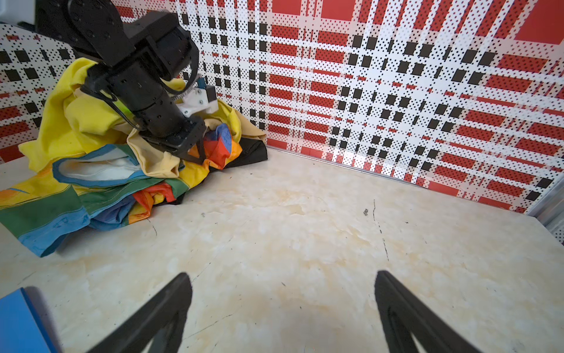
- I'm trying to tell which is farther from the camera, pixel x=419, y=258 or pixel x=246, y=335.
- Pixel x=419, y=258.
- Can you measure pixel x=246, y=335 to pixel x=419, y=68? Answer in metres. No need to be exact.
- 0.55 metres.
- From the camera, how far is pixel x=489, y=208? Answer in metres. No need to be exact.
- 0.45 metres.
